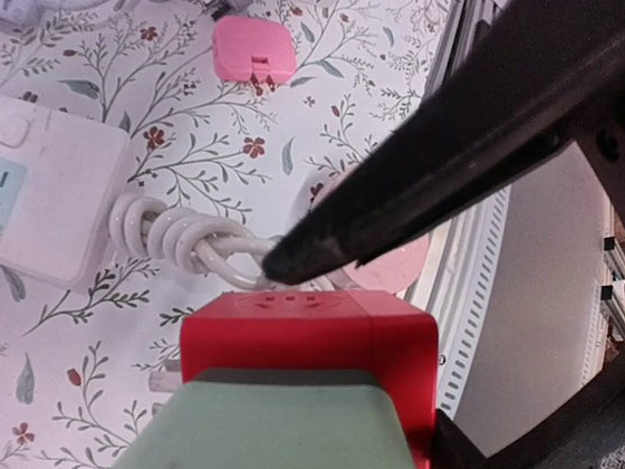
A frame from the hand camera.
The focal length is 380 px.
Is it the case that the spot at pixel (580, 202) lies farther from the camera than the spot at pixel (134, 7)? yes
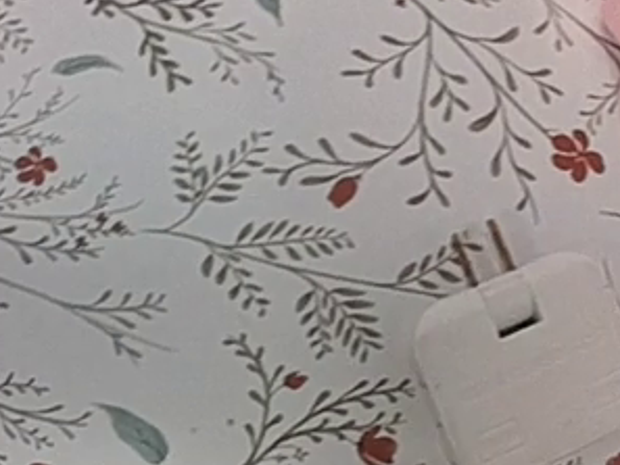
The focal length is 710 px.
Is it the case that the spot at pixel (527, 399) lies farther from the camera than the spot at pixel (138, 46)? no
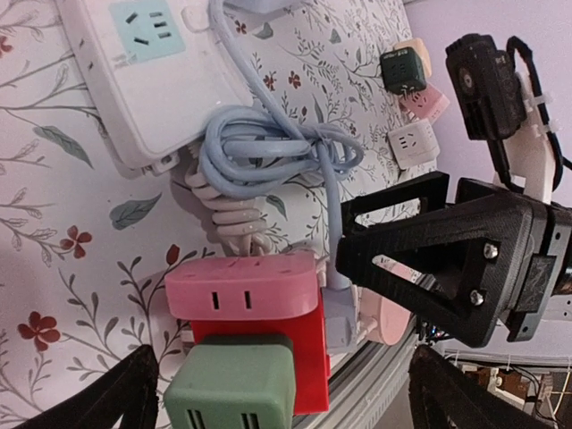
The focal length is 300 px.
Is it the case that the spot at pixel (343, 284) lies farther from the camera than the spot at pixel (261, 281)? yes
